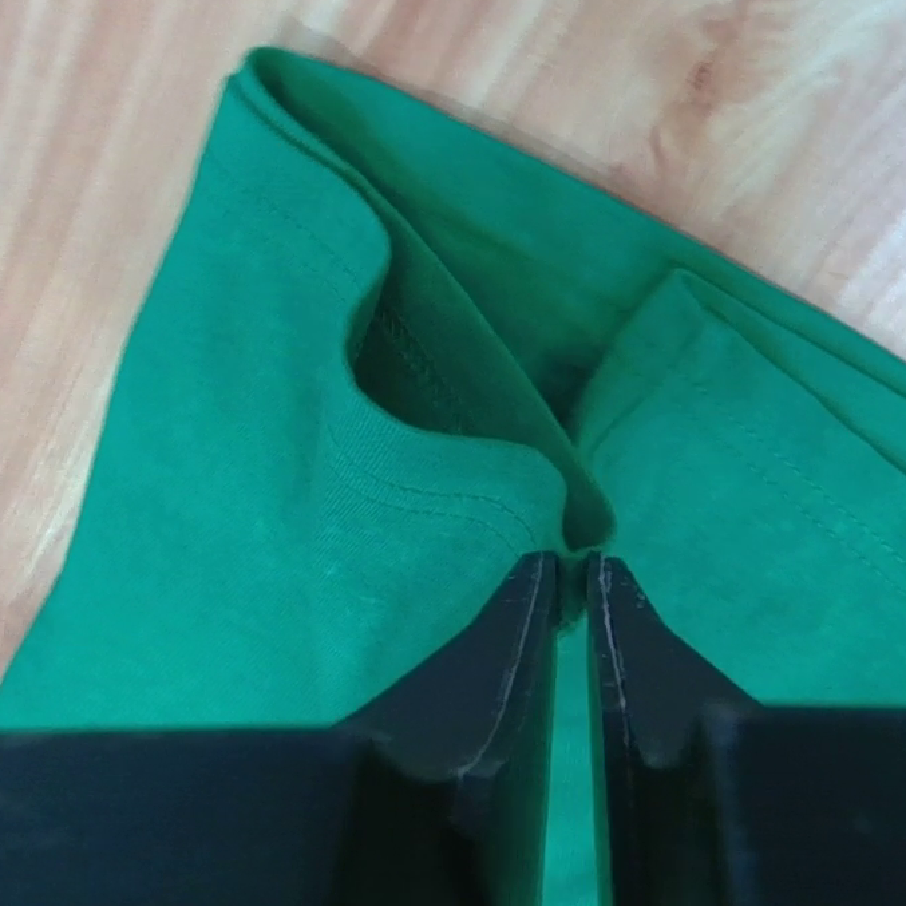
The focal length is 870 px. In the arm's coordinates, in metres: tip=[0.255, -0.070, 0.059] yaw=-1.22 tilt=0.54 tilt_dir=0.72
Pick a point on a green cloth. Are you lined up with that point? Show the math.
Green cloth: at (458, 376)
Going straight down, the gripper lands at: (610, 478)
Error right in the image ~ -0.034 m
Error up in the image ~ 0.022 m
Image right, in the arm's axes = (cos(yaw), sin(yaw)) = (cos(-1.22), sin(-1.22)) = (0.344, -0.939)
Image up, in the arm's axes = (-sin(yaw), cos(yaw)) = (0.939, 0.344)
Move = error right * image right + error up * image up = -0.034 * (0.344, -0.939) + 0.022 * (0.939, 0.344) = (0.009, 0.039) m
Target = tip + move = (0.255, -0.070) + (0.009, 0.039) = (0.264, -0.031) m
Length of the move = sqrt(0.009**2 + 0.039**2) = 0.040 m
Lined up (within 0.02 m)? 0.040 >= 0.02, so no
